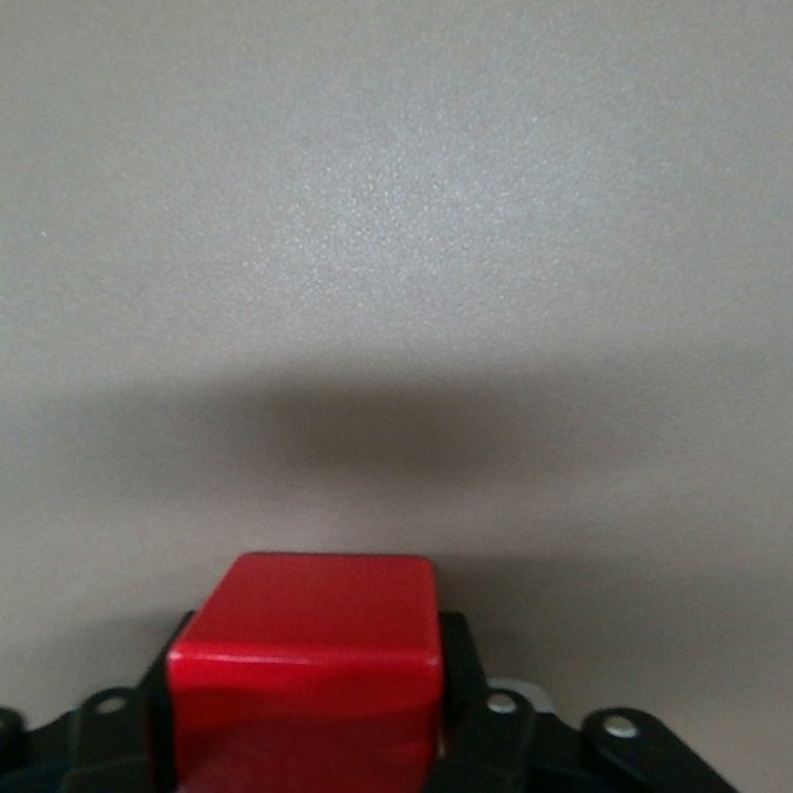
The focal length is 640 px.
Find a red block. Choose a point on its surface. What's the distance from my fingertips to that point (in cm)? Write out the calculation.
Where the fingertips would meet: at (323, 645), depth ~ 16.4 cm
Red block: at (304, 673), depth ~ 11.5 cm
Ahead = object depth - fingertip depth = 11.5 - 16.4 = -4.9 cm
Right of the fingertips ~ 0.0 cm
Down from the fingertips ~ -1.4 cm
Total distance = sqrt(ahead**2 + right**2 + down**2) = sqrt((-4.9)**2 + 0.0**2 + (-1.4)**2) = 5.1 cm
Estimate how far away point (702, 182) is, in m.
0.144
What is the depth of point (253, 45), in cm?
14.7
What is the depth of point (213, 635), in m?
0.120
